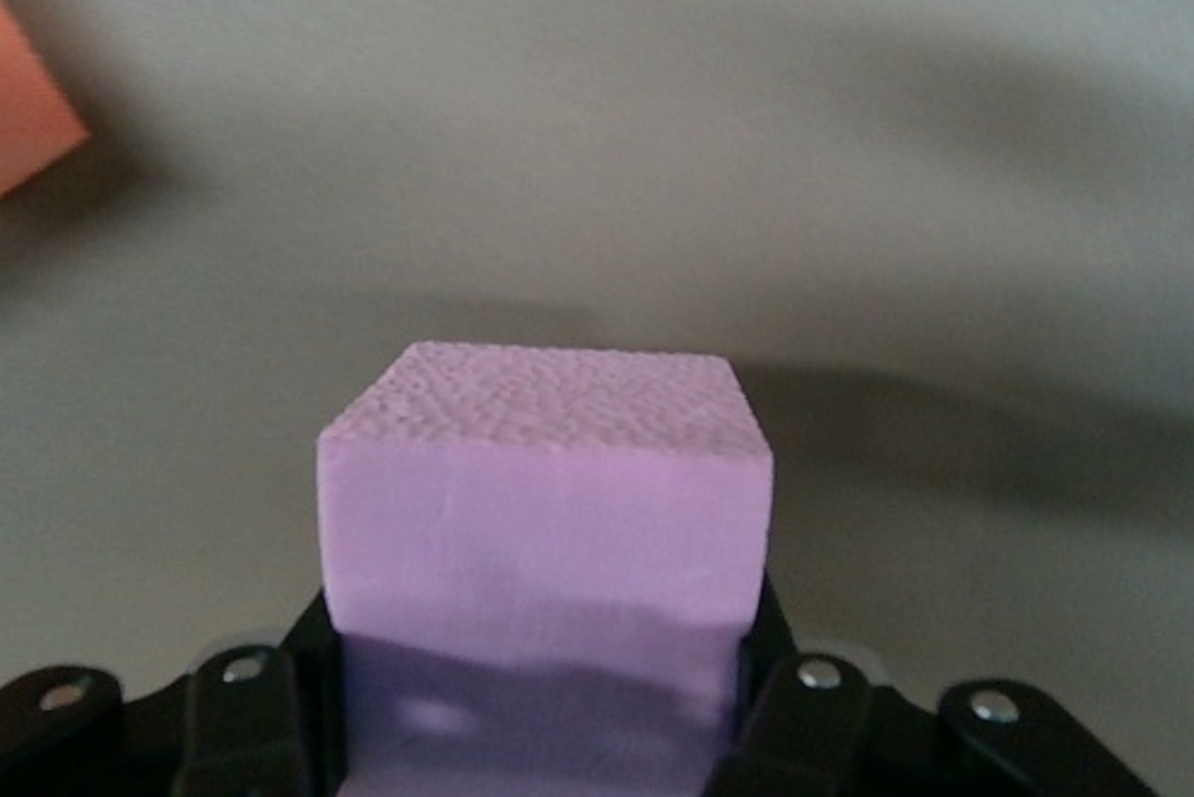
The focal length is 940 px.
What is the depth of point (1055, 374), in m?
0.25
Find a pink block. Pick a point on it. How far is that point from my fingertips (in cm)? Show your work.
Where the fingertips would meet: pixel (555, 616), depth ≈ 16.4 cm
Pink block: pixel (545, 516), depth ≈ 11.6 cm
Forward = object depth − fingertip depth = 11.6 − 16.4 = -4.8 cm
Right of the fingertips ≈ 0.2 cm
Down from the fingertips ≈ -3.1 cm
Total distance = √(forward² + right² + down²) = √((-4.8)² + 0.2² + (-3.1)²) = 5.7 cm
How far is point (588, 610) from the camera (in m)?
0.12
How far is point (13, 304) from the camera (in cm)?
26.0
